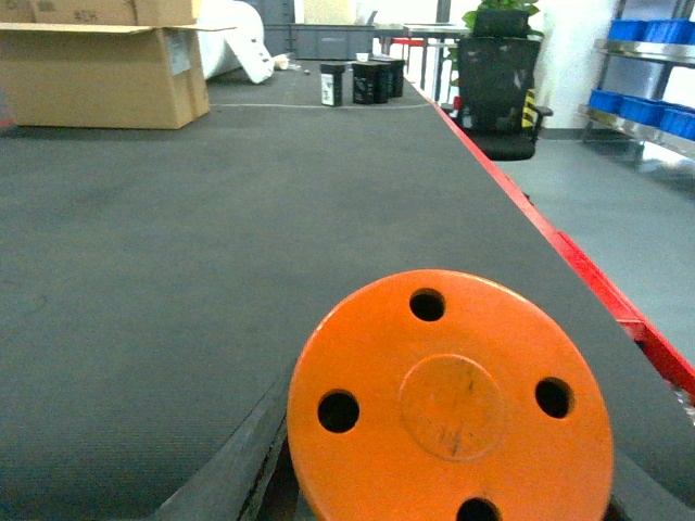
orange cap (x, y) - (450, 404)
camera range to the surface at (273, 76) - 85.0 in
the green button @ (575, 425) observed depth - not in this picture
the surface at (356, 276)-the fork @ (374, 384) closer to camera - no fork in this image
